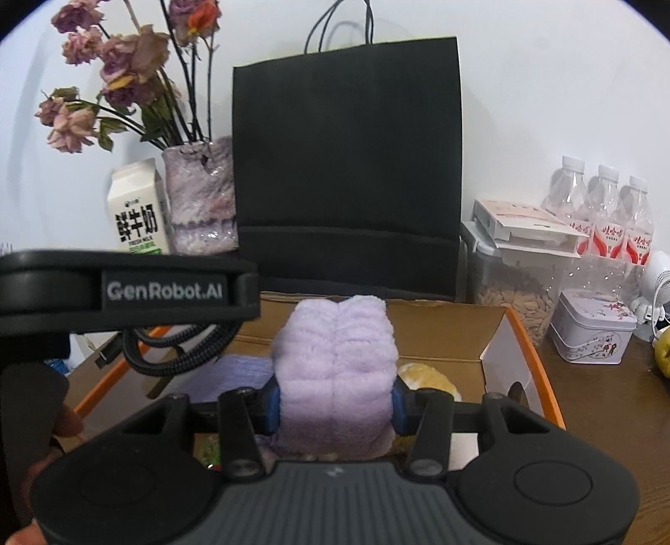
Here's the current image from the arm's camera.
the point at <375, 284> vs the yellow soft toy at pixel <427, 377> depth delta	12cm
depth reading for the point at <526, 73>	26cm
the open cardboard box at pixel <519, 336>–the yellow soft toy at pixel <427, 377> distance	10cm
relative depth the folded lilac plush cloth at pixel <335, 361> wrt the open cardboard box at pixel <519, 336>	-11cm
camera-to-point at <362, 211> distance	31cm
